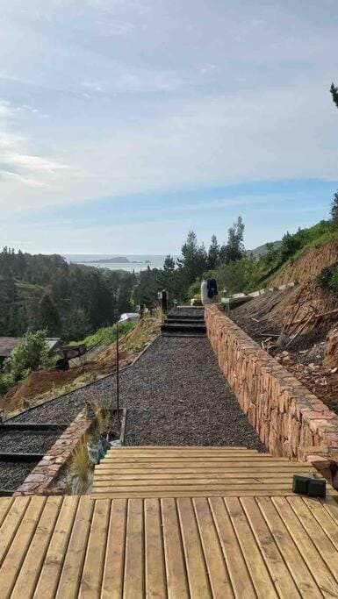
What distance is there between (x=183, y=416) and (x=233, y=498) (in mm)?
3398

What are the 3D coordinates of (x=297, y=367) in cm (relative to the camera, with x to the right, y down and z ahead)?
(174, 93, 605)

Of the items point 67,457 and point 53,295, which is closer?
point 67,457

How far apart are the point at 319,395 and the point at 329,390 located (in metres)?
0.20

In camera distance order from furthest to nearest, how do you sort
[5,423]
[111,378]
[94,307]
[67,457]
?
[94,307]
[111,378]
[5,423]
[67,457]

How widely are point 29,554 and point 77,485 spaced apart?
7.13 feet

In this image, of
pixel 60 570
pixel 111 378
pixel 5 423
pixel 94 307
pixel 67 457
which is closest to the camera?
pixel 60 570

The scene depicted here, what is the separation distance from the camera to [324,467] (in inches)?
123

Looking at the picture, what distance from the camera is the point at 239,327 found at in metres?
8.96

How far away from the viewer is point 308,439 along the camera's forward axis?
379 centimetres

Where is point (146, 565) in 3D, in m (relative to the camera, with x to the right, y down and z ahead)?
(-0.10, 1.19, 1.99)

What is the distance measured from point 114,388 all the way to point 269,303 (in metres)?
5.12

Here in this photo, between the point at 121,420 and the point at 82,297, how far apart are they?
7117 cm

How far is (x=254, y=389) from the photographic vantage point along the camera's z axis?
573 cm

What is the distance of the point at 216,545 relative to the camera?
2.14 m

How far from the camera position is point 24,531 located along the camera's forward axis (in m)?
2.27

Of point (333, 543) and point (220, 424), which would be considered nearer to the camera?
point (333, 543)

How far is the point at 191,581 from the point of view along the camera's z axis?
74.1 inches

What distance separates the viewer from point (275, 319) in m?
9.46

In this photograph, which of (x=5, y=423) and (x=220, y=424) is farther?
(x=5, y=423)

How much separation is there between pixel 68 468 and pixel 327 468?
271 centimetres

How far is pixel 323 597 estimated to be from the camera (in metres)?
1.80

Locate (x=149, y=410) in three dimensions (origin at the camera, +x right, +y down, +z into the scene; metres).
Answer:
(-0.27, 1.57, 6.29)
